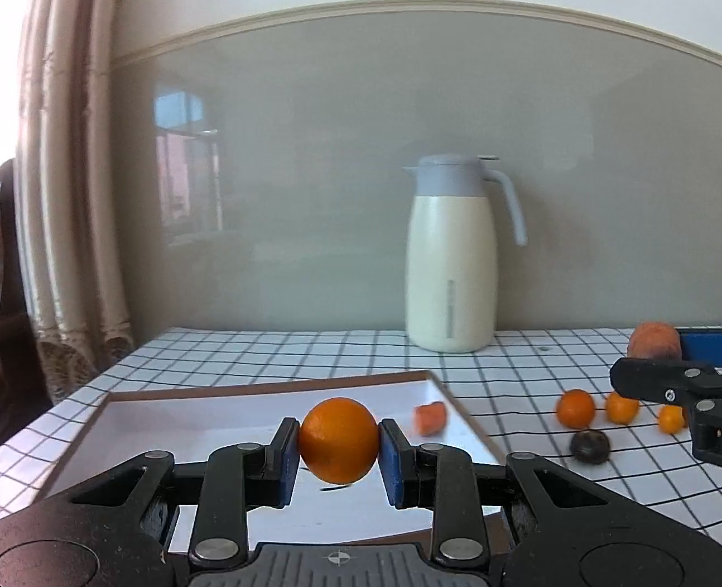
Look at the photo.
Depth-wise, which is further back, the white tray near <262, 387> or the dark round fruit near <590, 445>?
The white tray.
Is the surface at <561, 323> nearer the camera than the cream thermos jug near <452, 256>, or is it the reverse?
The cream thermos jug near <452, 256>.
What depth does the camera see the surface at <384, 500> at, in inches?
11.3 in.
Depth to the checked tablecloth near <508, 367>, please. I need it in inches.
20.7 in.
